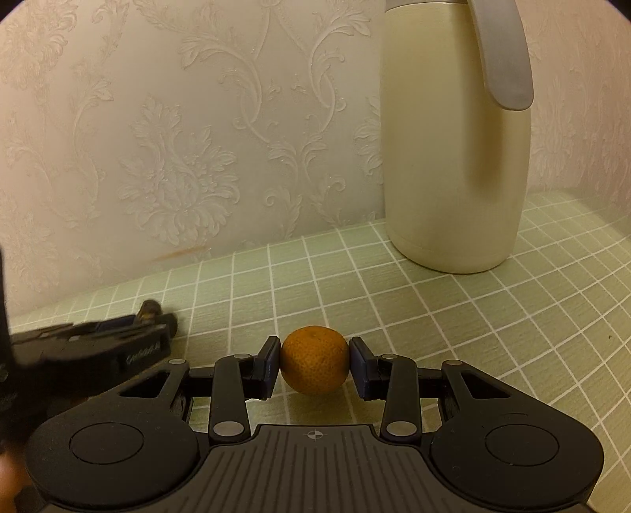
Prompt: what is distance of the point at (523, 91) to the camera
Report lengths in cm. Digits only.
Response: 10.0

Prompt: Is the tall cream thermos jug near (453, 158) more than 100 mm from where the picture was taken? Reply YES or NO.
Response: YES.

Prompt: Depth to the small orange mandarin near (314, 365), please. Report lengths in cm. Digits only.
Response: 12.4

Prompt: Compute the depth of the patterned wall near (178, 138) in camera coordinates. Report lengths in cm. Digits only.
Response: 25.1

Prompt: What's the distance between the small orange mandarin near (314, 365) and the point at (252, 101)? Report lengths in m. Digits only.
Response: 0.245

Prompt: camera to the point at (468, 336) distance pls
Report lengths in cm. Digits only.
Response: 18.6

